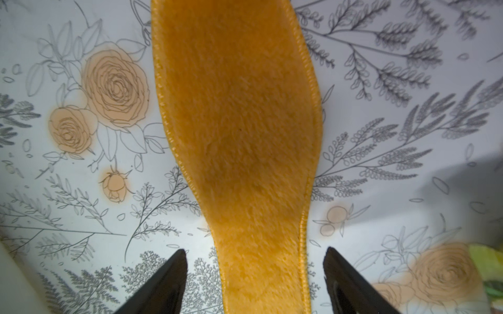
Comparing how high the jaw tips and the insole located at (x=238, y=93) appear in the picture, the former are lower.
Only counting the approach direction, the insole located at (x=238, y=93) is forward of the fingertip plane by 3.2 cm.
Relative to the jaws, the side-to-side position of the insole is 0.9 cm left.
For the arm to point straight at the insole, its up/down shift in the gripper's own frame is 7.5 cm up.
